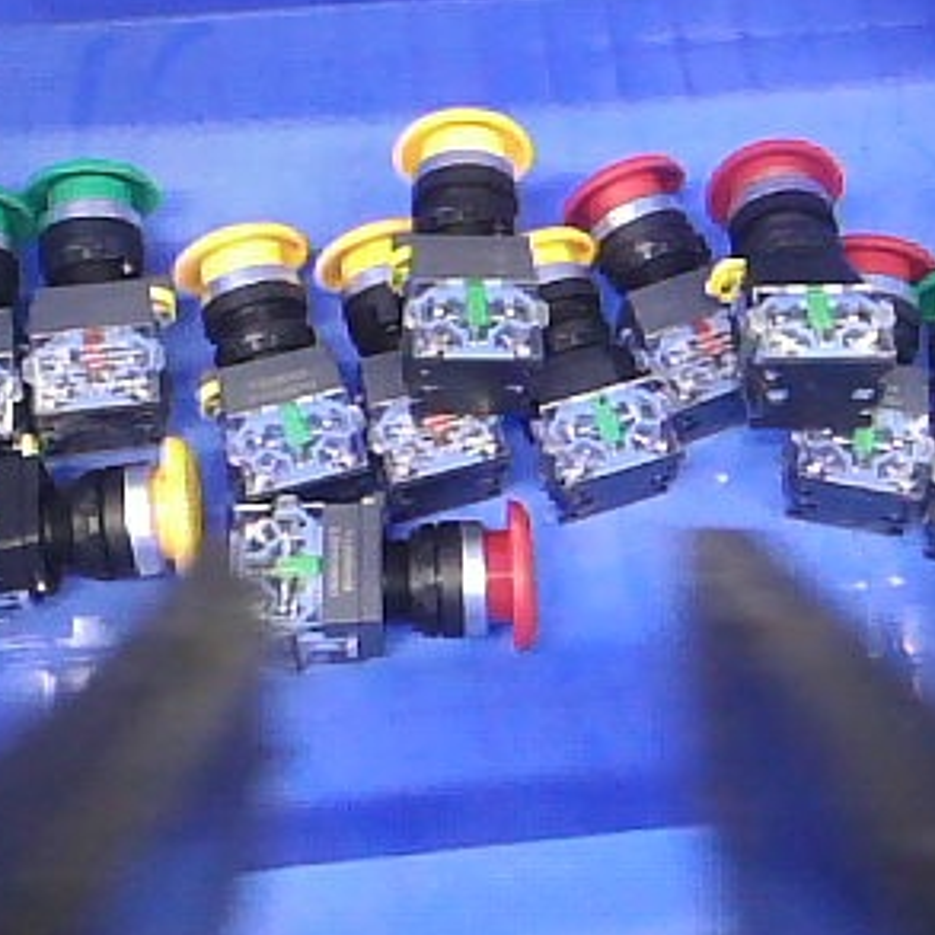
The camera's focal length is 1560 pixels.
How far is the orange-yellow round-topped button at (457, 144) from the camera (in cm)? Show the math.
Actual size ≈ 3.7 cm
Edge pixels: (396, 146), (530, 142)
Size in pixels = √((530 - 396)² + (146 - 142)²) = 134 px
Distance = focal length · actual size / size in pixels = 1560 · 3.7 / 134 = 43.1 cm
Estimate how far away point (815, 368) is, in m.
0.389
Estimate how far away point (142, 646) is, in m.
0.102
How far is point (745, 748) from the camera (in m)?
0.100
